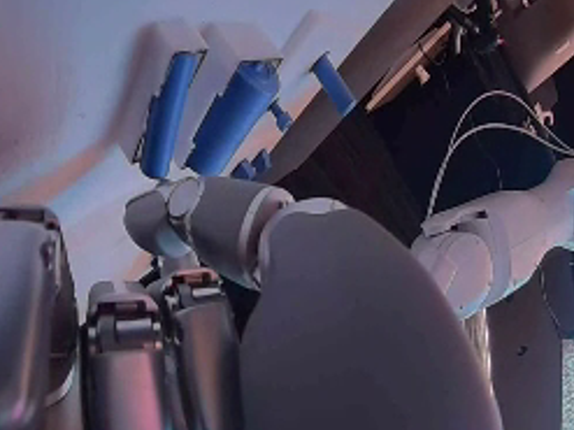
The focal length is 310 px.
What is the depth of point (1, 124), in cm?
7.5
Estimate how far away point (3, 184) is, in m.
0.093
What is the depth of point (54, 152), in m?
0.105
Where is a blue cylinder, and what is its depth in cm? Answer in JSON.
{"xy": [252, 87], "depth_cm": 13.0}
